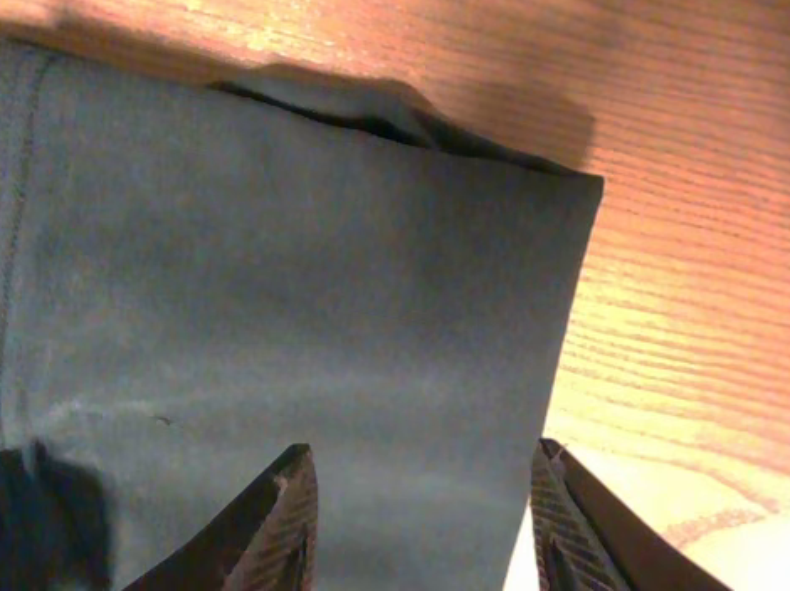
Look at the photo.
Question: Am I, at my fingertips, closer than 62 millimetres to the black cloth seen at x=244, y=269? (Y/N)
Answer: N.

